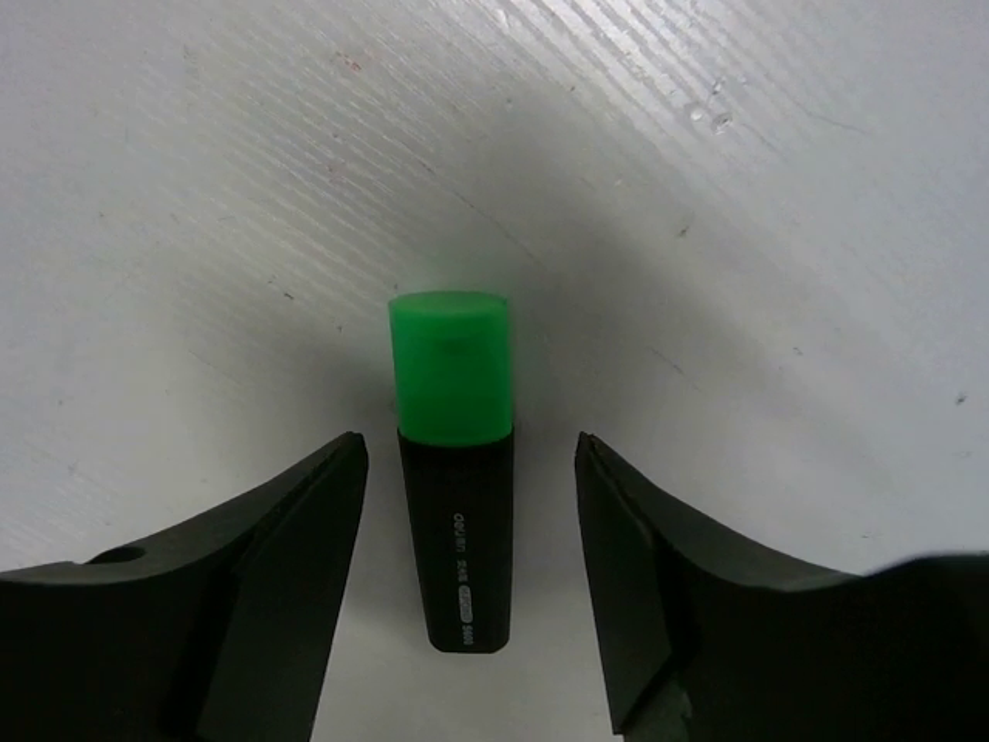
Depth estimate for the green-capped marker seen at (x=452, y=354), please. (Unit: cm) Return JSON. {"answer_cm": 13}
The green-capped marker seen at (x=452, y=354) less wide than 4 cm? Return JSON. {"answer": true}
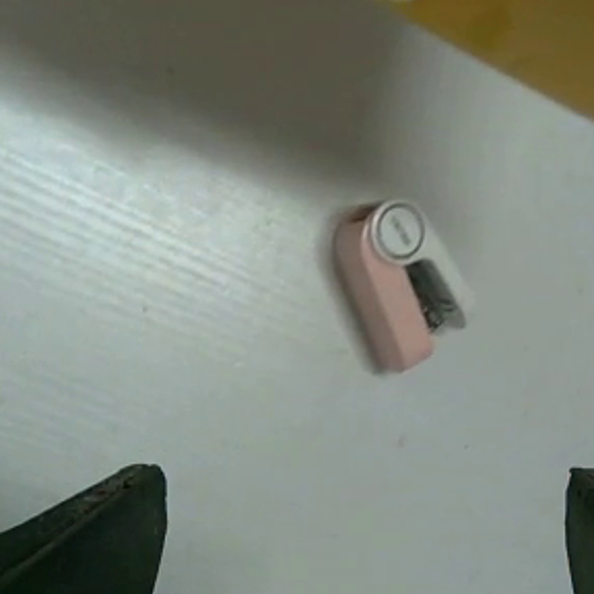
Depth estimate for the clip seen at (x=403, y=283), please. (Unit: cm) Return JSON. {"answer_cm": 32}
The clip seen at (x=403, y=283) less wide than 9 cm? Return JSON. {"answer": true}
